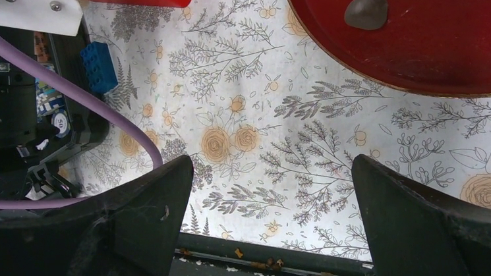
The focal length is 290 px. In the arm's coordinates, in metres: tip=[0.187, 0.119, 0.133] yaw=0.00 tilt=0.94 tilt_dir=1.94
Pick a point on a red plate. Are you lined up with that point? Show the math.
Red plate: at (454, 45)
Where the gripper would land, going straight down: (335, 142)
Offset right in the picture ≈ 0.095 m
Offset up in the picture ≈ 0.079 m
Picture right, in the arm's axes = (cos(yaw), sin(yaw)) = (cos(0.00), sin(0.00)) = (1.000, 0.000)
Picture up, in the arm's axes = (-sin(yaw), cos(yaw)) = (0.000, 1.000)
Move = offset right × picture right + offset up × picture up = 0.095 × (1.000, 0.000) + 0.079 × (0.000, 1.000) = (0.095, 0.079) m
Goal = tip + move = (0.187, 0.119) + (0.095, 0.079) = (0.282, 0.198) m
Length of the move = √(0.095² + 0.079²) = 0.124 m
Lined up (within 0.02 m)? 0.124 ≥ 0.02, so no
